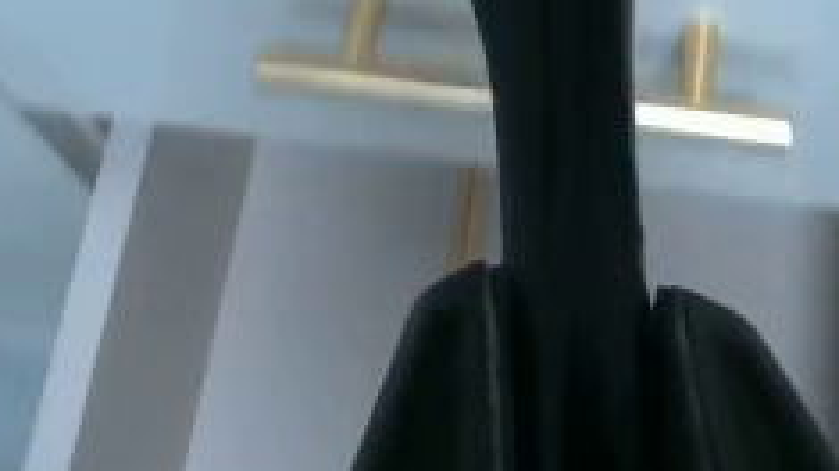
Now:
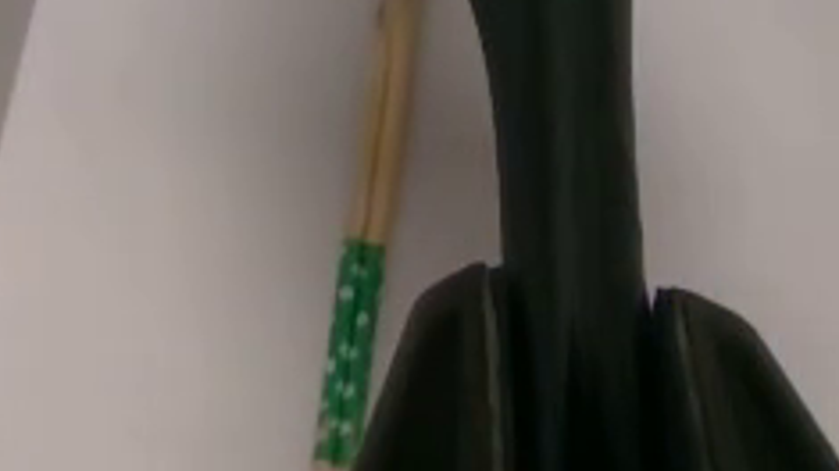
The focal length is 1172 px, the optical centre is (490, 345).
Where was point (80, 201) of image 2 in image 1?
[261, 425]
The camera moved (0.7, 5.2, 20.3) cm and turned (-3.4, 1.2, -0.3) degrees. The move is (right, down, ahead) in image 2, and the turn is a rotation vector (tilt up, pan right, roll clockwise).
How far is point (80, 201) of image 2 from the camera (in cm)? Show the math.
Match in image 1: (261, 425)
Lens distortion: small
Without the rotation = (261, 425) rotated by (3.4, -1.2, 0.3) degrees = (236, 354)
Disparity in x = 236 - 80 = 156 px
Pixels from centre = 236 - 490 = -254 px
Depth = (focal length * move right - pixels from centre * move ahead) / disparity = (1172 * 0.7 - (-254) * 20.3) / 156 = (820.4 - (-5156.2)) / 156 = 5976.6 / 156 = 38.3 cm
